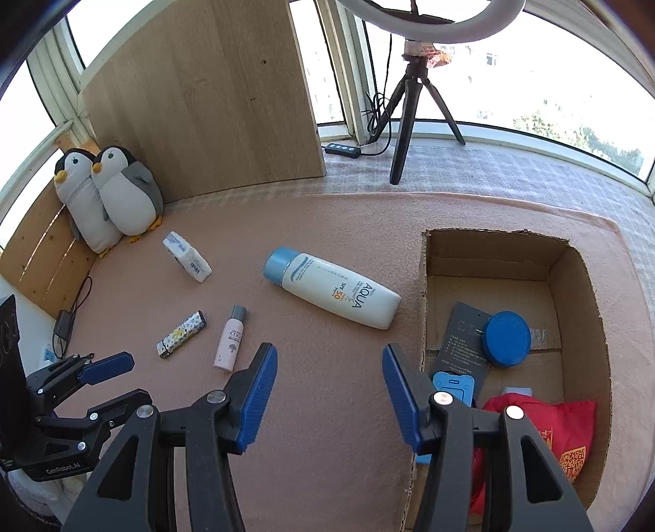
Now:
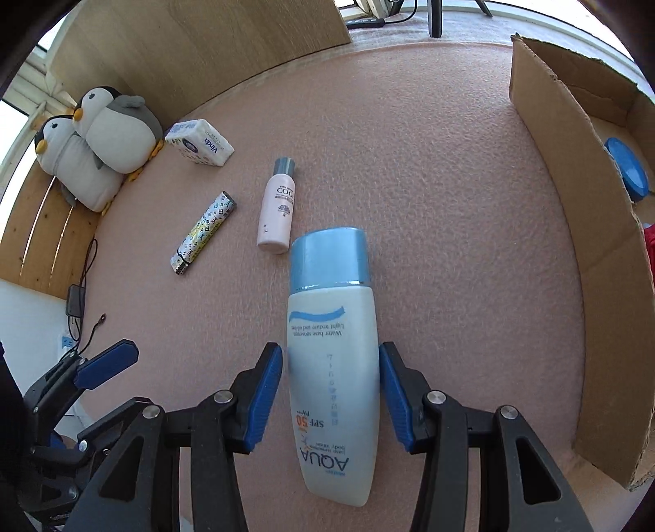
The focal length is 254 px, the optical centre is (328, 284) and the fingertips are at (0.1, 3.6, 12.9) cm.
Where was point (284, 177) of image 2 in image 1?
[237, 322]
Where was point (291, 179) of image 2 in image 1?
[241, 323]
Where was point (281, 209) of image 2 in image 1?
[230, 347]
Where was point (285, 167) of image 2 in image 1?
[239, 313]
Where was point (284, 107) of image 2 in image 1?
[254, 243]
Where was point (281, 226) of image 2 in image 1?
[228, 359]
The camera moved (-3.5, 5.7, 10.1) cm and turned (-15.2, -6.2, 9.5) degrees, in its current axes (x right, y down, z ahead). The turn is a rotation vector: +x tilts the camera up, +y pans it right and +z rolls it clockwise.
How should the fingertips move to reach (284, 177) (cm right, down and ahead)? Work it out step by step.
Match in image 1: (237, 322)
Lens distortion: too large to triangulate
Estimated depth ≈ 15.8 cm
Right of the camera ≈ -3.0 cm
Down from the camera ≈ -7.2 cm
From the fingertips = (right, down, depth) - fingertips = (-3.0, -7.2, 15.8) - (0.1, 3.6, 12.9) = (-3.1, -10.8, 2.9) cm
Between the fingers? no
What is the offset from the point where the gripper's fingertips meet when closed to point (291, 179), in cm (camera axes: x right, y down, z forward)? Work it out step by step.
Match in image 1: (241, 323)
Lens distortion: too large to triangulate
Estimated depth ≈ 16.3 cm
Right of the camera ≈ -2.6 cm
Down from the camera ≈ -7.2 cm
From the fingertips = (right, down, depth) - fingertips = (-2.6, -7.2, 16.3) - (0.1, 3.6, 12.9) = (-2.7, -10.8, 3.4) cm
Between the fingers? no
